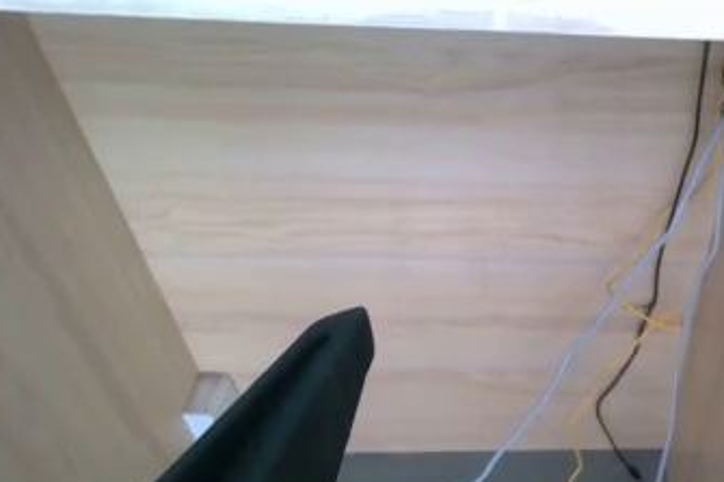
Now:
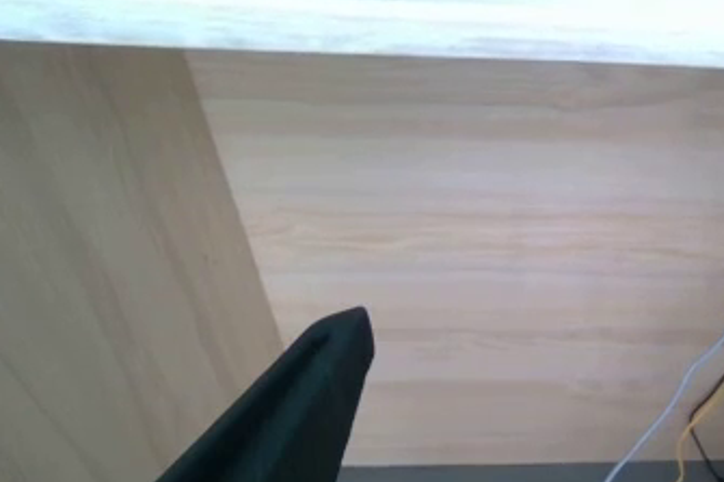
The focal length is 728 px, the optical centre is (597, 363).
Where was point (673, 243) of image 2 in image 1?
[554, 229]
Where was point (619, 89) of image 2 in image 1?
[476, 74]
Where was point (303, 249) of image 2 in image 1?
[185, 234]
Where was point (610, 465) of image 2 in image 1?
[523, 453]
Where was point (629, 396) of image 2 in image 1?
[533, 384]
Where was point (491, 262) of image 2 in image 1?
[374, 248]
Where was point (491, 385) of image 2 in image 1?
[393, 372]
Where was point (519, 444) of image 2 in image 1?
[430, 431]
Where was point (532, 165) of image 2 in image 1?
[401, 150]
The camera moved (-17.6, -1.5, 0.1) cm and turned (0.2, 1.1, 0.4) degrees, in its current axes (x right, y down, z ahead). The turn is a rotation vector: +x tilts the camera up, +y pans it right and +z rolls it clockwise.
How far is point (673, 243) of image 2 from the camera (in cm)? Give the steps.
Same point in image 1: (554, 229)
Lens distortion: small
With the camera's turn undone = (554, 229) rotated by (-0.2, -1.1, -0.4) degrees = (539, 232)
Shift in x = 539 - 673 = -134 px
Pixels from centre = 539 - 597 = -58 px
Depth = (focal length × move right - pixels from centre × move ahead) / shift = (728 × (-17.6) - (-58) × 0.1) / (-134) = (-12812.8 - (-5.8)) / (-134) = -12807 / (-134) = 95.6 cm
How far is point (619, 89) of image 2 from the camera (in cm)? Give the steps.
Same point in image 1: (476, 74)
Lens distortion: small
With the camera's turn undone = (476, 74) rotated by (-0.2, -1.1, -0.4) degrees = (460, 77)
Shift in x = 460 - 619 = -159 px
Pixels from centre = 460 - 597 = -137 px
Depth = (focal length × move right - pixels from centre × move ahead) / shift = (728 × (-17.6) - (-137) × 0.1) / (-159) = (-12812.8 - (-13.7)) / (-159) = -12799.1 / (-159) = 80.5 cm
